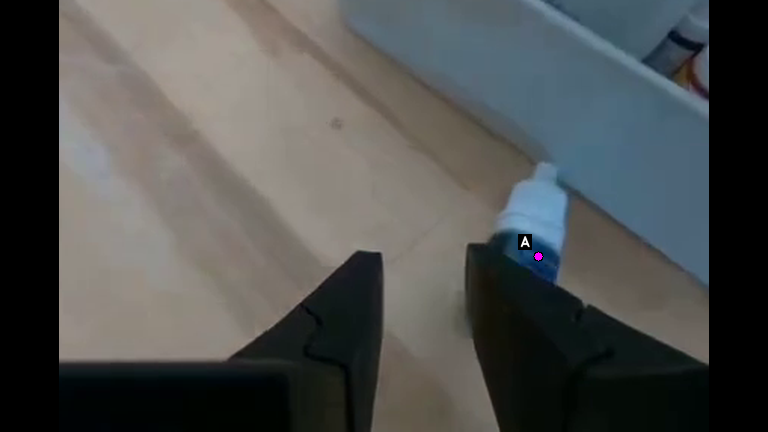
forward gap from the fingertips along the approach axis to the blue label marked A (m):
0.010
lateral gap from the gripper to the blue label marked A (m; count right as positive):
0.029
